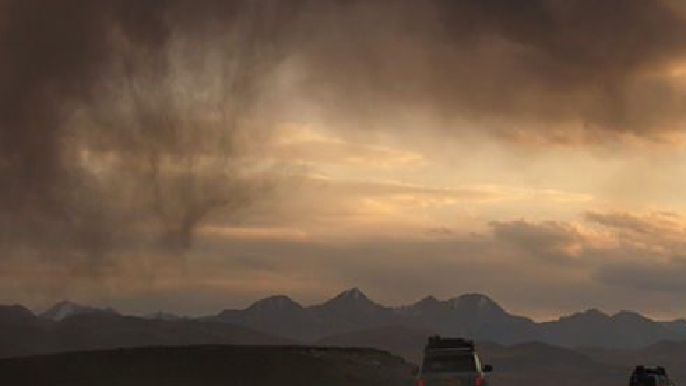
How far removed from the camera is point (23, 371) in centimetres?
7571

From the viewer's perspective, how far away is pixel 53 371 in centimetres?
7516

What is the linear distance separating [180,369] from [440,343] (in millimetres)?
36333

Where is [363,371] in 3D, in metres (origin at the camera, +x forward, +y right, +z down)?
(72.80, 1.47, 12.68)

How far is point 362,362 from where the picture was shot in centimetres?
7656

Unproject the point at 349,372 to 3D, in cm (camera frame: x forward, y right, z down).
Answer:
(7099, 47, 1247)

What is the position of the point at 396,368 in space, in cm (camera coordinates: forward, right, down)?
(7833, 403, 1341)

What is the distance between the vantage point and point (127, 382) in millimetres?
68680

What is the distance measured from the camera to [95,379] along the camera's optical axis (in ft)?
231

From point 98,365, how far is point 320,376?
1869cm

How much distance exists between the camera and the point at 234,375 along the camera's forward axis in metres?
70.2

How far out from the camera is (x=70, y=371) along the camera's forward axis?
74127mm

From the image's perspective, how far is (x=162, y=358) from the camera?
76936 mm

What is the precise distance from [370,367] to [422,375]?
133 feet

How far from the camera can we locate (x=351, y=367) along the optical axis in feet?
243
